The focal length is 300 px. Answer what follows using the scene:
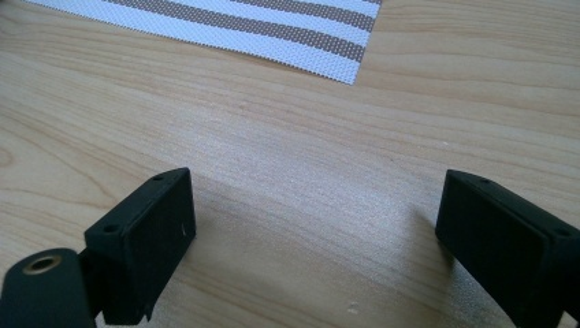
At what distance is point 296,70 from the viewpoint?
0.14 metres

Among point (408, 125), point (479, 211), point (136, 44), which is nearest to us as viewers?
point (479, 211)

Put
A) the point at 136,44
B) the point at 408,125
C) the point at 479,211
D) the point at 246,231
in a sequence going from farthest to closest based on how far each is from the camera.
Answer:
the point at 136,44 → the point at 408,125 → the point at 246,231 → the point at 479,211

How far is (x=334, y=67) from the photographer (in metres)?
0.14

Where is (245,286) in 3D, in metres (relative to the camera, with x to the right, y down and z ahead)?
(-0.014, 0.039, 0.094)

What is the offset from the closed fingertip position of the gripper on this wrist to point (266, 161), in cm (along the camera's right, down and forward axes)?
(-1.8, -0.7, 0.3)

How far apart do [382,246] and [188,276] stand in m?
0.07

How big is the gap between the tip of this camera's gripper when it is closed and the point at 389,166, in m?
0.03

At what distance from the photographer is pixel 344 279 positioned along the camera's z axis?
0.10 metres

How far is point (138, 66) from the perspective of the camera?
0.14 m

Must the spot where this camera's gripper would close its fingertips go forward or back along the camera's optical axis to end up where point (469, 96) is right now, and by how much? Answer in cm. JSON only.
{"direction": "forward", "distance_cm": 1.8}

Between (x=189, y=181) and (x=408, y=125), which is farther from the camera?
(x=408, y=125)

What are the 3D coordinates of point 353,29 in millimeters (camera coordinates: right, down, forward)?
(32, -68, 150)

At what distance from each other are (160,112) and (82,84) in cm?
4.2

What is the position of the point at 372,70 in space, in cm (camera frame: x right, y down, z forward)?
(3.9, -4.3, 13.8)

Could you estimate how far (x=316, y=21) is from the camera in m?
0.15

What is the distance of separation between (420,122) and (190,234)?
0.328 feet

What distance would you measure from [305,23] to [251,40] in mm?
30

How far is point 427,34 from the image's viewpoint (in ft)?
0.49

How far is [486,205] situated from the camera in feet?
0.23

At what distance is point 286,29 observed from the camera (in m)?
0.15

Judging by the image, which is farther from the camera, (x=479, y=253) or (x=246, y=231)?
(x=246, y=231)

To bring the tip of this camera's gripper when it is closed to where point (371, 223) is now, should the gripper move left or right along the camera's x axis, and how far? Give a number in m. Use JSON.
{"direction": "right", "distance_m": 0.020}

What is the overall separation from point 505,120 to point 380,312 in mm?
96

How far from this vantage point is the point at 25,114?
0.414 ft

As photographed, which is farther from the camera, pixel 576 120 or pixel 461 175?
pixel 576 120
